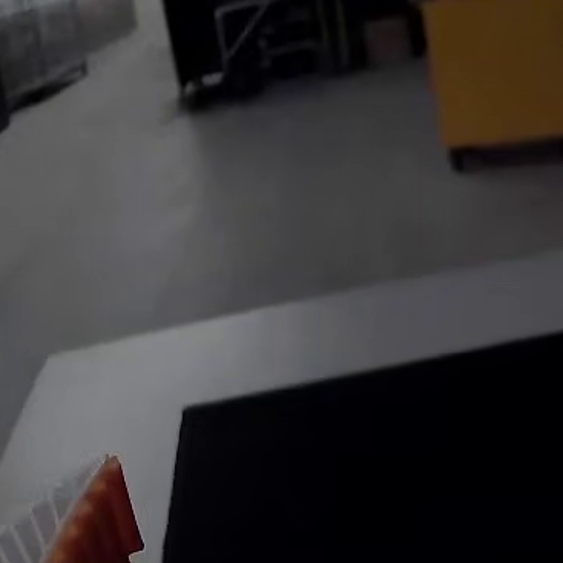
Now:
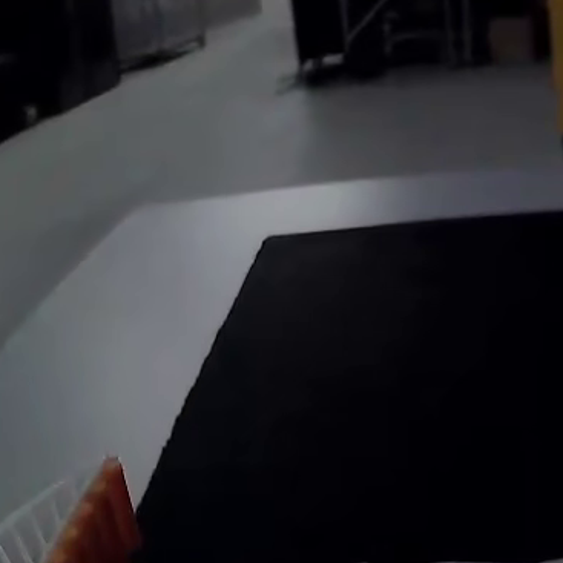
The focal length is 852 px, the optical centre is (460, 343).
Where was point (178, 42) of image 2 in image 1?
[62, 72]
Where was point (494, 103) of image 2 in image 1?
[376, 114]
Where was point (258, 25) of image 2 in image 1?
[136, 43]
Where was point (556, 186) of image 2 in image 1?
[456, 311]
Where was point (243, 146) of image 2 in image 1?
[133, 186]
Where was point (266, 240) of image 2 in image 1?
[185, 412]
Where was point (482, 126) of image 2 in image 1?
[366, 142]
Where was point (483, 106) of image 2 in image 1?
[366, 118]
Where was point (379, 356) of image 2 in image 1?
out of view
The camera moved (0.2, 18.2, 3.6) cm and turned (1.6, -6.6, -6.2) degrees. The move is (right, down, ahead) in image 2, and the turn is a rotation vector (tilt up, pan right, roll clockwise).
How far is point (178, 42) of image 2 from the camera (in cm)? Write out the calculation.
Same point in image 1: (62, 72)
Lens distortion: too large to triangulate
Depth ≈ 680.0 cm
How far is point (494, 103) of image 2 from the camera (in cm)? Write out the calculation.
Same point in image 1: (376, 114)
Lens distortion: too large to triangulate
Depth ≈ 482.6 cm
